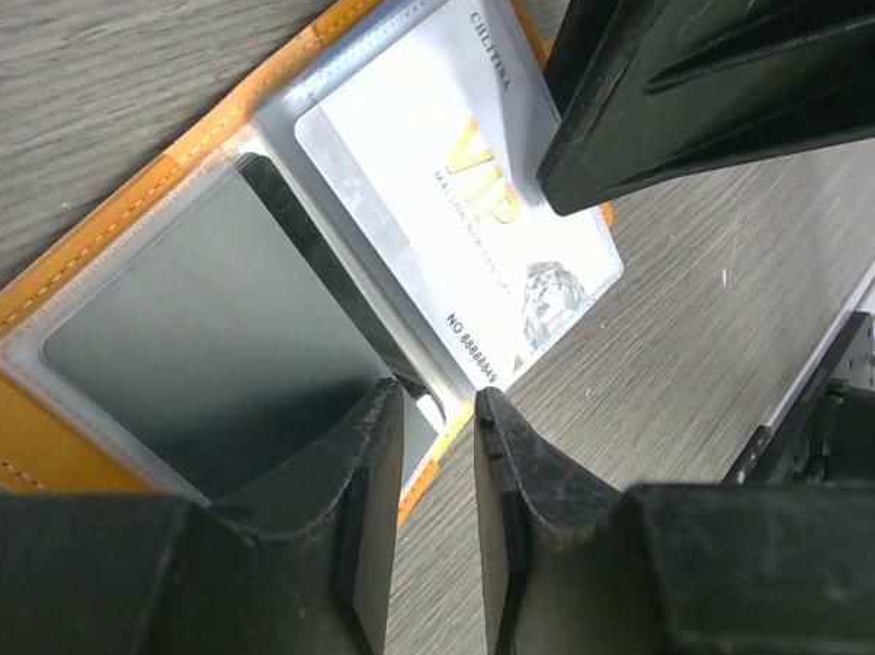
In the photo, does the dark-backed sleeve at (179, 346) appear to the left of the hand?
Yes
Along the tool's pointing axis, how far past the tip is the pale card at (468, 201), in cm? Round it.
Around 4 centimeters
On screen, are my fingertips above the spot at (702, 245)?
No
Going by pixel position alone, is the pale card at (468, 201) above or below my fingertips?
Above
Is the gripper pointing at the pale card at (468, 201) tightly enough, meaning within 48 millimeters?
Yes
